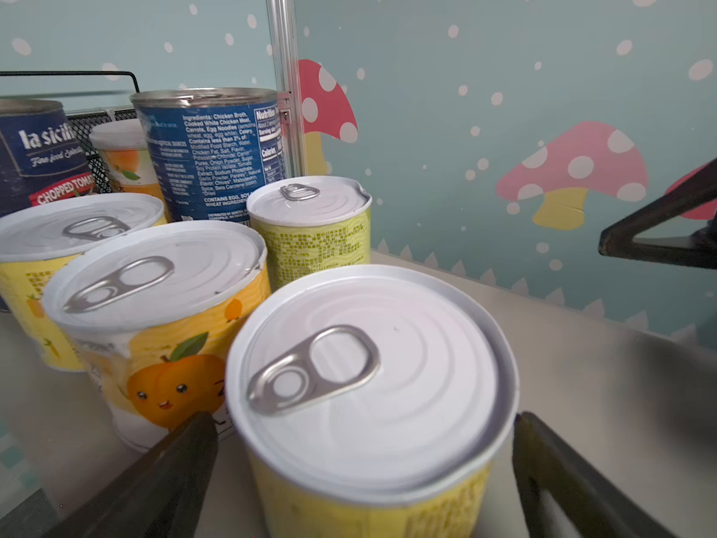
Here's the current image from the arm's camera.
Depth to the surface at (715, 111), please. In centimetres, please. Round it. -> Approx. 36 centimetres.
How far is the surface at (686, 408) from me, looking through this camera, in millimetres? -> Approx. 135 millimetres.
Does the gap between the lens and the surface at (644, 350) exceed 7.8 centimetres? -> Yes.
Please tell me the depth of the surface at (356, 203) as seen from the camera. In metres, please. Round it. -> Approx. 0.18 metres.
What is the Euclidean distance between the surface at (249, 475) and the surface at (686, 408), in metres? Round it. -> Approx. 0.19 metres.
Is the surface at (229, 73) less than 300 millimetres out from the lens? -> No.
